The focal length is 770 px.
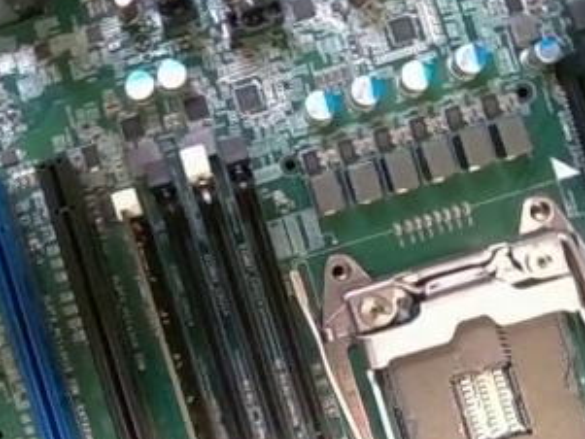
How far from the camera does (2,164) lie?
210 mm

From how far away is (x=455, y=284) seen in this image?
0.705ft

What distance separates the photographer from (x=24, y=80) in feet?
0.70

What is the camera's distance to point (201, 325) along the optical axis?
0.21m

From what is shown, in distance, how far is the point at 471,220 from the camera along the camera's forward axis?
221mm

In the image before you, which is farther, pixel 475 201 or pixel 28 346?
pixel 475 201

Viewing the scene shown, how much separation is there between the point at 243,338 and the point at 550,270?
83 millimetres

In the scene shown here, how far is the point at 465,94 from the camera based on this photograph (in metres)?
0.22

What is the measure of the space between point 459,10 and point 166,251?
0.344 feet

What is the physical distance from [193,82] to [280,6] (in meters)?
0.03

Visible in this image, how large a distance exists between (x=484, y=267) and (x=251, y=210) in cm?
6.5

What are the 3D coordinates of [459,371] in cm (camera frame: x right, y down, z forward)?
(4.5, 4.2, 21.7)

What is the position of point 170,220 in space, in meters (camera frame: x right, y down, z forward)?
(-0.034, 0.000, 0.208)

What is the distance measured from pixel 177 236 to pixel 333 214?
0.143ft

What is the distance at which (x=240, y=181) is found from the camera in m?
0.20

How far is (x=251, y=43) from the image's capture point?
0.22 metres

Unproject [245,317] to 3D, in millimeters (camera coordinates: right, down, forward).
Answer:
(-13, 27, 211)

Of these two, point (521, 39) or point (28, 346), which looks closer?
point (28, 346)

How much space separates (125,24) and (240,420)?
0.12 metres

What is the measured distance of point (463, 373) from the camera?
0.712 ft
